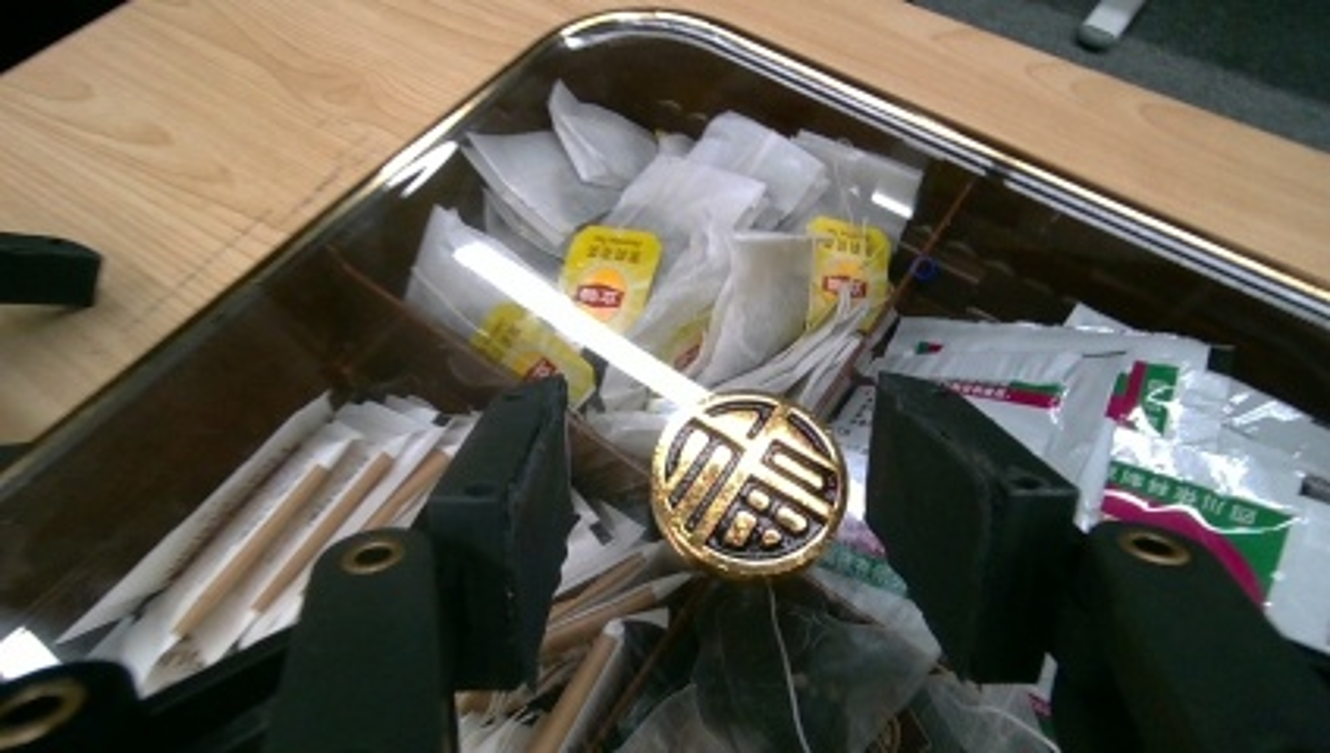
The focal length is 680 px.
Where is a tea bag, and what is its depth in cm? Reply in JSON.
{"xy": [606, 142], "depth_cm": 20.8}
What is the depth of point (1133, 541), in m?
0.067
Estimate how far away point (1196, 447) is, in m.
0.154
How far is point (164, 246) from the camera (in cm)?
24.3
